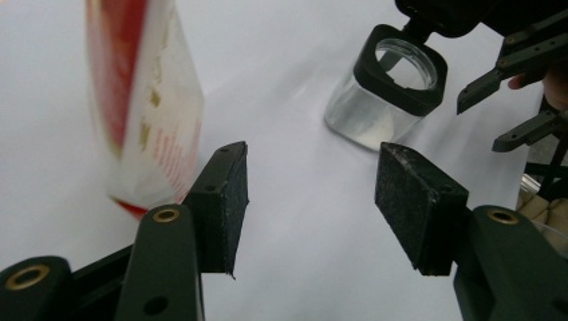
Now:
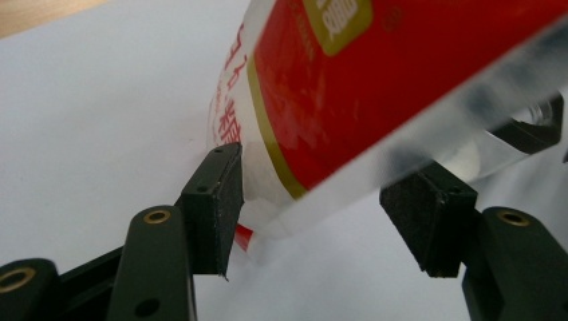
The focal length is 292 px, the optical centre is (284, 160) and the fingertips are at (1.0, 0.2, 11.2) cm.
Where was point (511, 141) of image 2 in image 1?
[406, 108]
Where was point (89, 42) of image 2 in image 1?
out of view
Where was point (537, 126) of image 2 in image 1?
[425, 91]
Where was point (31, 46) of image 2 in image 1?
out of view
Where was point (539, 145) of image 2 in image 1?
[426, 108]
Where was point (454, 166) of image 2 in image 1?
[370, 136]
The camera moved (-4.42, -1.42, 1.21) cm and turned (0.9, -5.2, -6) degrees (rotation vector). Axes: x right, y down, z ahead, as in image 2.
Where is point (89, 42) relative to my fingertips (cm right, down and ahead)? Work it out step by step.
In image 1: out of view, so can't triangulate
Estimated depth ≈ 24.3 cm
Right of the camera ≈ -16.4 cm
Down from the camera ≈ -10.0 cm
From the fingertips = (right, down, depth) − fingertips = (-16.4, -10.0, 24.3) − (1.0, 0.2, 11.2) = (-17.4, -10.2, 13.1) cm
Between the fingers? no
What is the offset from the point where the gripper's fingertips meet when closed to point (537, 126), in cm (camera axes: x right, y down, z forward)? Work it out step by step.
In image 1: (425, 91)
Lens distortion: small
With the camera's turn undone = (425, 91) rotated by (-0.9, 5.2, 6) degrees = (465, 110)
Shift in x = 465 − 537 = -72 px
Pixels from centre = 465 − 284 = 181 px
Depth = (focal length × move right − pixels from centre × move ahead) / shift = (292 × (-4.42) − 181 × 1.21) / (-72) = (-1290.64 − 219.01) / (-72) = -1509.65 / (-72) = 21.0 cm
Right of the camera ≈ 18.5 cm
Down from the camera ≈ -2.5 cm
From the fingertips = (right, down, depth) − fingertips = (18.5, -2.5, 21.0) − (1.0, 0.2, 11.2) = (17.5, -2.7, 9.8) cm
Between the fingers? no
